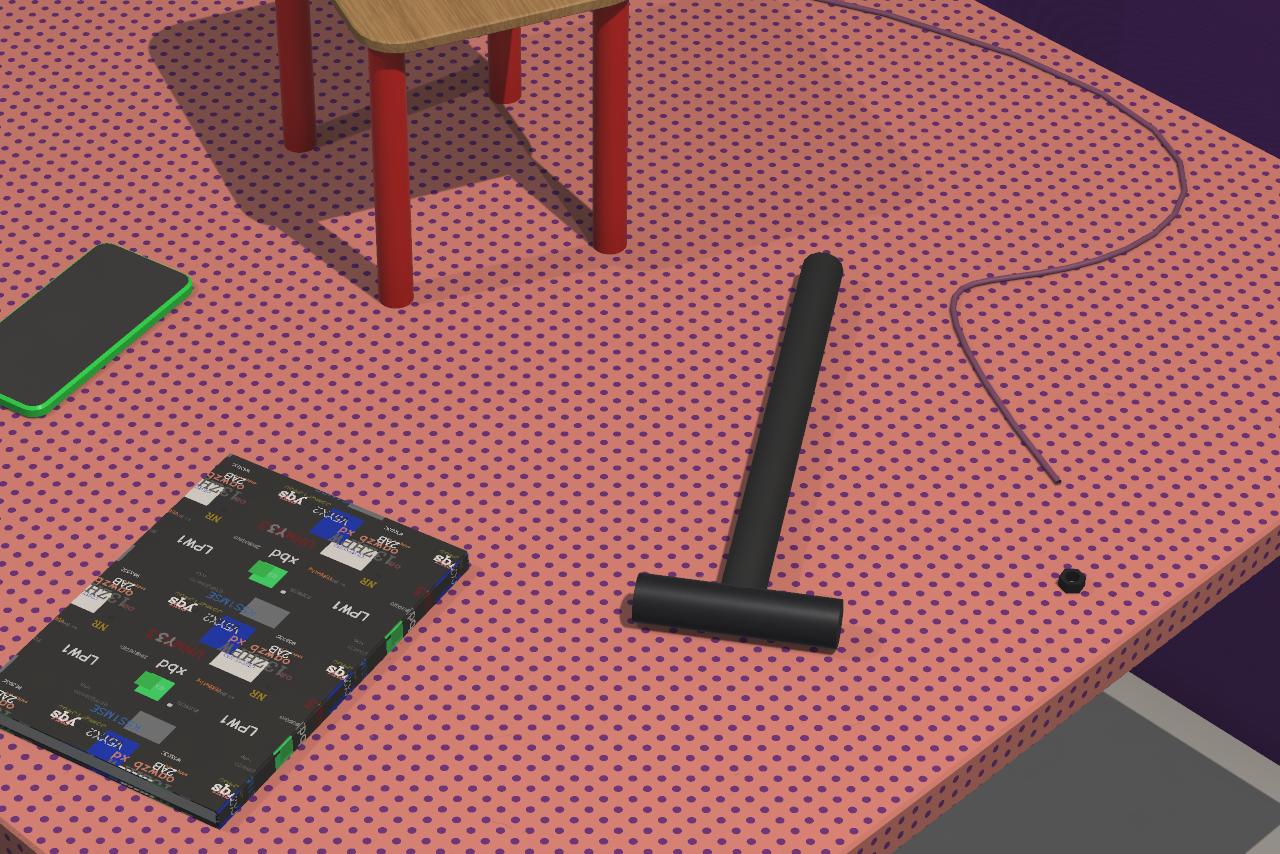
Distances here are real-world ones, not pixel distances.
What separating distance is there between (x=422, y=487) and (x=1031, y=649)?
354mm

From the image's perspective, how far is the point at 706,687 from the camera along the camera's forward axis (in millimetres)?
2032

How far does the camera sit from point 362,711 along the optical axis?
201.6 cm

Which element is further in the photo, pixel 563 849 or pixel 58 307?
pixel 58 307

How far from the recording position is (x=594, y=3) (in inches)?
86.07

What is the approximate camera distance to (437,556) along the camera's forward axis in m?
2.091

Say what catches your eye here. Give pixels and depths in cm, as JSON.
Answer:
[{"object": "nut", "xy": [1070, 577], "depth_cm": 209.8}, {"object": "book", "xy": [223, 638], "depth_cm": 203.9}]

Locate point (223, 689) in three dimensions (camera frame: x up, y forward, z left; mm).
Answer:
(-137, 2009, 217)

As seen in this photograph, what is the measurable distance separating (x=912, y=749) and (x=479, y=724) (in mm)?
225

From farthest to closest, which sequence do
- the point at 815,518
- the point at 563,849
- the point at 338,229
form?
the point at 338,229
the point at 815,518
the point at 563,849

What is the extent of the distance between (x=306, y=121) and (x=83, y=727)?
0.532 metres

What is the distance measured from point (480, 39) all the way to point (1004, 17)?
1.124 ft

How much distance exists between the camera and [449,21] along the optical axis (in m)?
2.165

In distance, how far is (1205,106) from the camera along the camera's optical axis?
2.766 metres

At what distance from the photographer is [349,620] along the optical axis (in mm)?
2051

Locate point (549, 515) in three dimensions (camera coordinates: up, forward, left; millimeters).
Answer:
(-49, 2137, 50)

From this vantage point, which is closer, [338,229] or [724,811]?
[724,811]

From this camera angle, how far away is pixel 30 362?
87.54 inches
